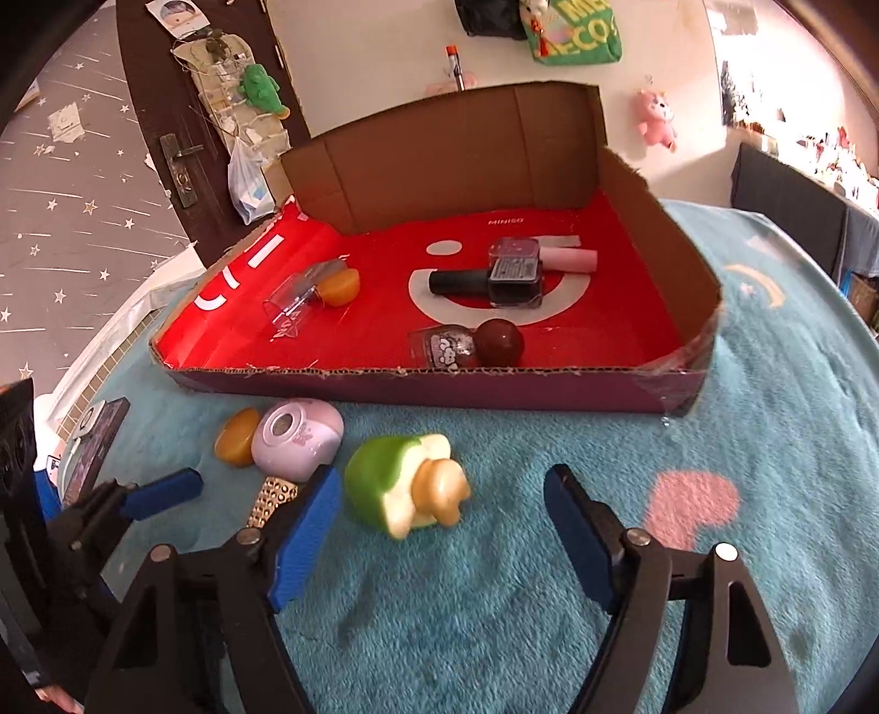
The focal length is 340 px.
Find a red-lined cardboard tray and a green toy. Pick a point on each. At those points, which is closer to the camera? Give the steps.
Red-lined cardboard tray: at (407, 191), depth ≈ 32.7 cm
Green toy: at (404, 484), depth ≈ 11.3 cm
Comparison: 11.3 < 32.7
Closer: green toy
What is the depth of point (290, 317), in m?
0.257
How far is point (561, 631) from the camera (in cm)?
8.8
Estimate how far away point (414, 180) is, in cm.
31.5
